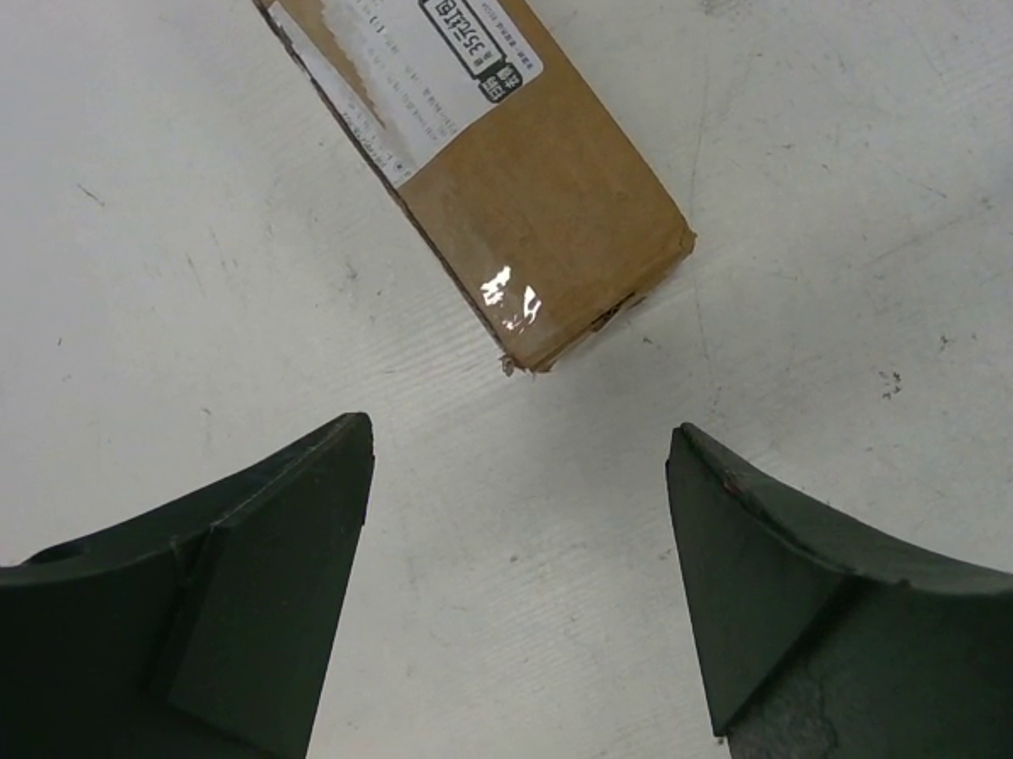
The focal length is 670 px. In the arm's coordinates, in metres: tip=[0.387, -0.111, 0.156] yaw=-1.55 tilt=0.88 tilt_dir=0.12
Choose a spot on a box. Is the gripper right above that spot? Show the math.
Box: at (509, 165)
Where the gripper would land: (570, 395)
Error right in the picture ≈ -0.012 m
Error up in the picture ≈ 0.076 m
Picture right, in the arm's axes = (cos(yaw), sin(yaw)) = (cos(-1.55), sin(-1.55)) = (0.021, -1.000)
Picture up, in the arm's axes = (-sin(yaw), cos(yaw)) = (1.000, 0.021)
Move = error right × picture right + error up × picture up = -0.012 × (0.021, -1.000) + 0.076 × (1.000, 0.021) = (0.076, 0.014) m
New position = tip + move = (0.387, -0.111) + (0.076, 0.014) = (0.463, -0.097) m
Length of the move = √(0.076² + 0.014²) = 0.077 m
Lined up (within 0.02 m)? 0.077 ≥ 0.02, so no
